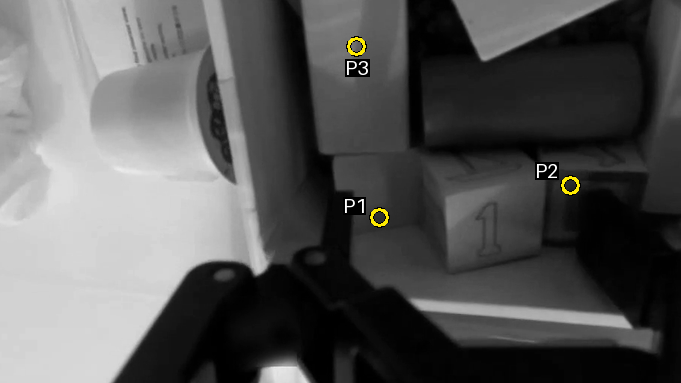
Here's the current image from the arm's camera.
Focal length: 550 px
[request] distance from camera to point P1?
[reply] 184 millimeters
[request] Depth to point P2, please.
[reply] 154 millimeters
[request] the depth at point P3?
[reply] 155 millimeters
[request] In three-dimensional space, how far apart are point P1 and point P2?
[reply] 62 millimeters
